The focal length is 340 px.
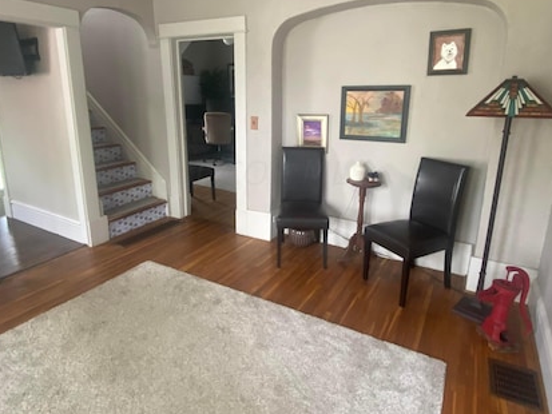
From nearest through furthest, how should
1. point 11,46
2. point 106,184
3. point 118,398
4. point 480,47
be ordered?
point 118,398
point 480,47
point 11,46
point 106,184

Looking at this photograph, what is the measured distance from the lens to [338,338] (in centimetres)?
219

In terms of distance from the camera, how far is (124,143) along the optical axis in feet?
14.0

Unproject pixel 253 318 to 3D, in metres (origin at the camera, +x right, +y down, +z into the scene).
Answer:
(-0.15, 0.74, 2.39)

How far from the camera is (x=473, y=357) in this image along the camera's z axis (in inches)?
80.8

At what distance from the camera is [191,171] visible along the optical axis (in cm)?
444

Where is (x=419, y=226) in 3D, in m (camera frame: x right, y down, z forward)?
(1.12, 0.14, 2.64)

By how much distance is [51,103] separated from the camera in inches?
127

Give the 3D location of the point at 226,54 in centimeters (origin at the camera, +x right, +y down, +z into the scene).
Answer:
(-115, -362, 760)

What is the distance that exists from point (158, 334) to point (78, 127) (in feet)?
6.76

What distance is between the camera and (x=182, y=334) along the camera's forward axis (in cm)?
223

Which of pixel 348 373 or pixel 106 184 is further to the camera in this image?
pixel 106 184

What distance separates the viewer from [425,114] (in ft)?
8.94

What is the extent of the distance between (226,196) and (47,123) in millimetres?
2373

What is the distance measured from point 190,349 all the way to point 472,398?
1.53 meters

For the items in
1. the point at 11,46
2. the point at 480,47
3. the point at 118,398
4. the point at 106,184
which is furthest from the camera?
the point at 106,184

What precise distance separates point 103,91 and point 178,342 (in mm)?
3560

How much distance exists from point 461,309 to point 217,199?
135 inches

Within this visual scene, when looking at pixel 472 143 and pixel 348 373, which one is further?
pixel 472 143

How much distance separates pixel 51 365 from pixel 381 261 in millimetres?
2531

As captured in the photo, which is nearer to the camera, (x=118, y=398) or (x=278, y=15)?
(x=118, y=398)

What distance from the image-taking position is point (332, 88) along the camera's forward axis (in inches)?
121

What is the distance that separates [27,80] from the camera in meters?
3.37
